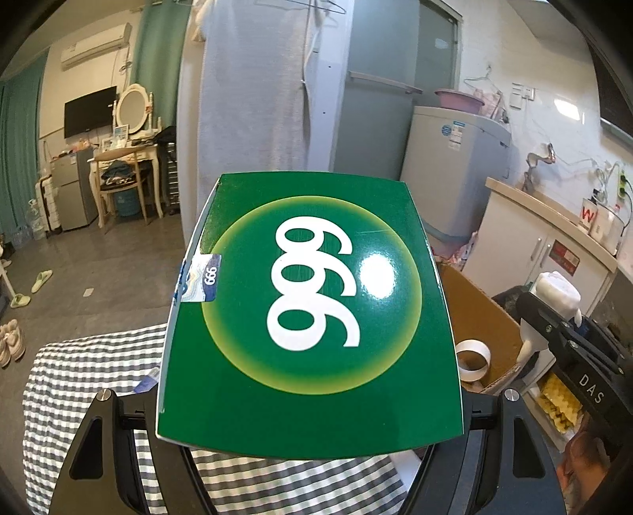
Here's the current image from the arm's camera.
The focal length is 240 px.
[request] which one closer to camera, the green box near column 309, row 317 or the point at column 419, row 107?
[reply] The green box near column 309, row 317.
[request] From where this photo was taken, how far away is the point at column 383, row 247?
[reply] About 6.8 cm.
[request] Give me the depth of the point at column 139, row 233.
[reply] About 170.5 cm.
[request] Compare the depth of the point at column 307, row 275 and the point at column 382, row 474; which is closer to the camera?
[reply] The point at column 307, row 275.
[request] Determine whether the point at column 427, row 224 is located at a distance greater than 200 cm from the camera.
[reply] No.
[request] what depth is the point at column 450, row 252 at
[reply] About 114.0 cm.
